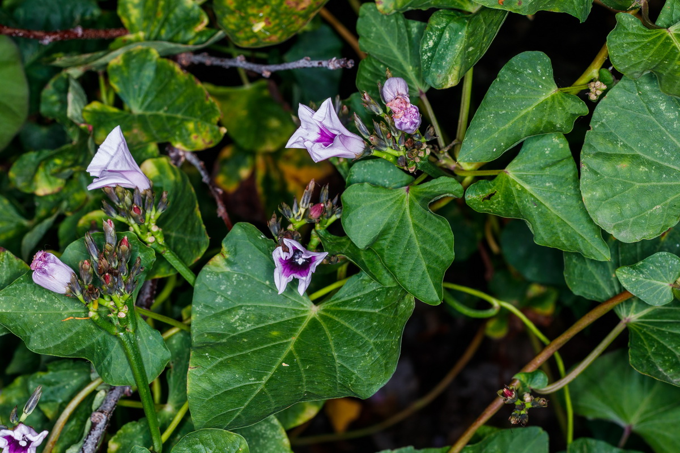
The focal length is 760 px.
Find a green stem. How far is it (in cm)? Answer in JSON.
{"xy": [463, 112], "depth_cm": 34.8}
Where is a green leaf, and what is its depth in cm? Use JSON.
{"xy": [283, 337], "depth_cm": 33.9}
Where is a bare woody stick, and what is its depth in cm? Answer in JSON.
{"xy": [259, 67], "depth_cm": 42.3}
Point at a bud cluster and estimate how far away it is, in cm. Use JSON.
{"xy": [134, 205], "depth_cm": 33.7}
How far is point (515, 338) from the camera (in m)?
0.604
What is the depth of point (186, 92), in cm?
41.1
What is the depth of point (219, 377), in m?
0.330
